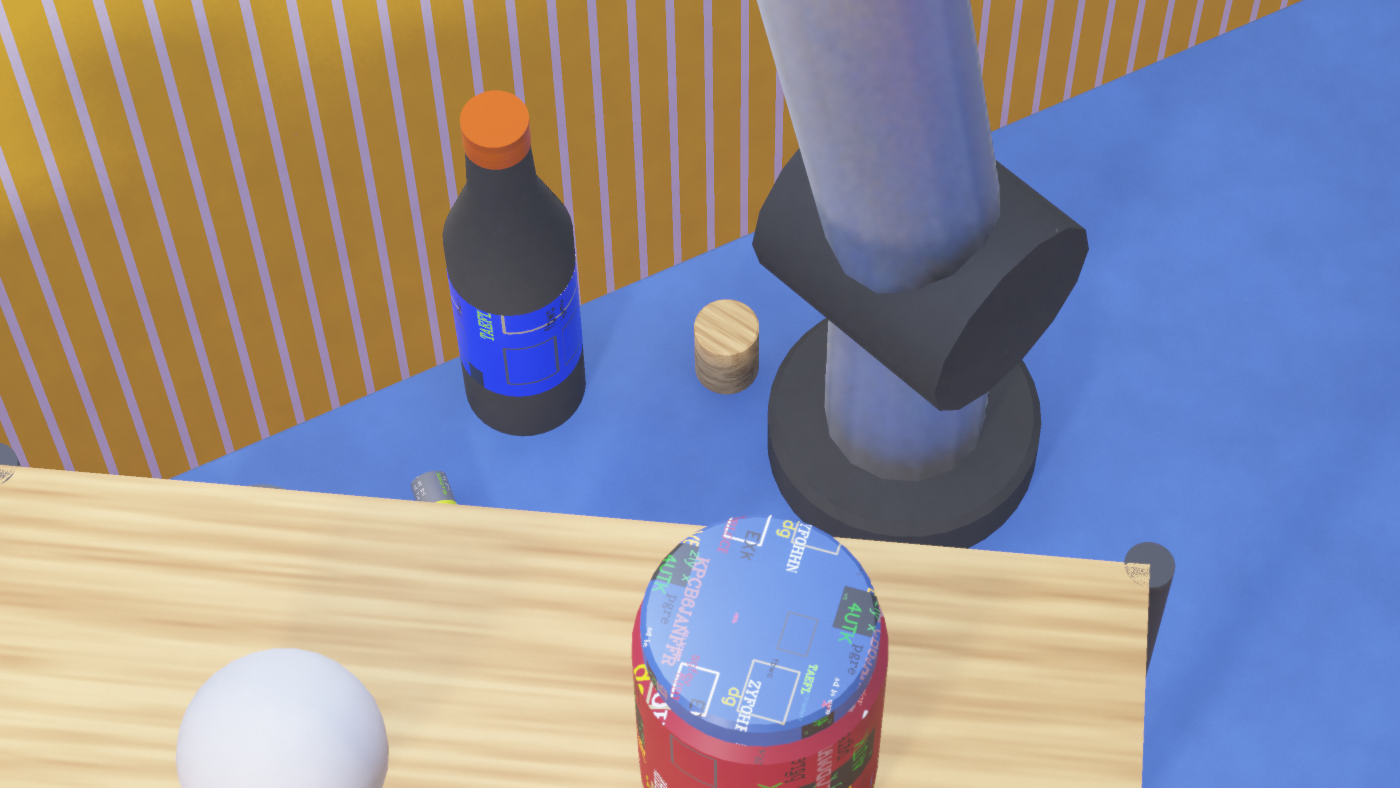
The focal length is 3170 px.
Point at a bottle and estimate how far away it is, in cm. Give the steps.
Pixel: (512, 277)
Opposite edges: (447, 269), (575, 257)
Apparent size = √((575 − 447)² + (269 − 257)²) = 129 px
Real size ≈ 5.8 cm
Depth = focal length × real size / apparent size = 3170 × 5.8 / 129 = 142.5 cm
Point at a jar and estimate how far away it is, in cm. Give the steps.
Pixel: (759, 661)
Opposite edges: (631, 651), (888, 651)
Apparent size = 888 − 631 = 257 px
Real size ≈ 8.4 cm
Depth = focal length × real size / apparent size = 3170 × 8.4 / 257 = 103.6 cm
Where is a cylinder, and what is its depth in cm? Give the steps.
Pixel: (726, 346)
Opposite edges: (726, 299), (726, 393)
Apparent size = 393 − 299 = 94 px
Real size ≈ 4.8 cm
Depth = focal length × real size / apparent size = 3170 × 4.8 / 94 = 161.9 cm
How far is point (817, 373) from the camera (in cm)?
153.3
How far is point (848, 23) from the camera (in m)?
1.116
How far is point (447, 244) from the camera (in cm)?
144.4
